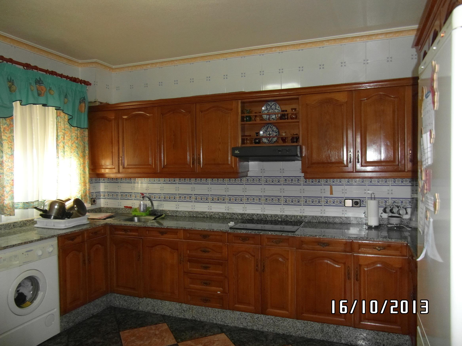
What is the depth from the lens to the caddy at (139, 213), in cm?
374.6
